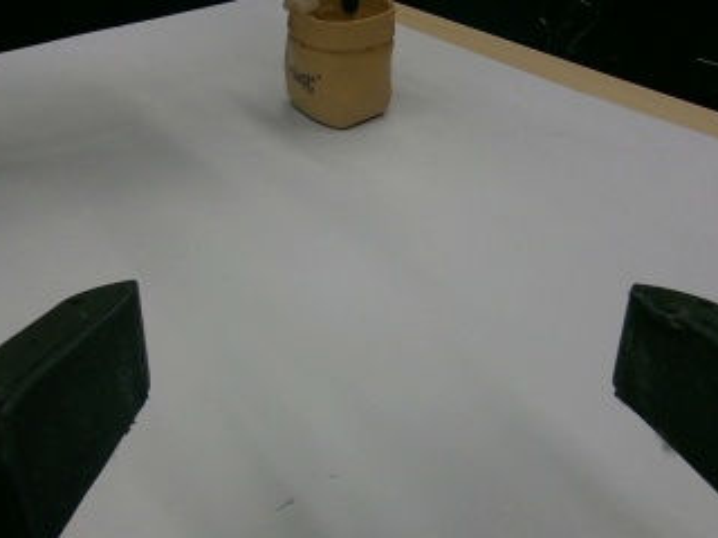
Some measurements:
> How far does the camera sit from the surface at <88, 314> (m)?
0.074 metres
> What's the camera's distance to the surface at <461, 256> (m)?
0.264 metres
> Tell which is farther away: the surface at <494, 81> or the surface at <440, 23>.
The surface at <440, 23>
> Which one is more distant from the lens: the surface at <597, 81> or the surface at <48, 99>?
The surface at <597, 81>
> Say how far the surface at <88, 314> is from the surface at <461, 256>. Report lengths in m.
0.214 metres
> Would you say the surface at <146, 140> lies more than 0.23 metres from where the camera is? Return a boolean.
True
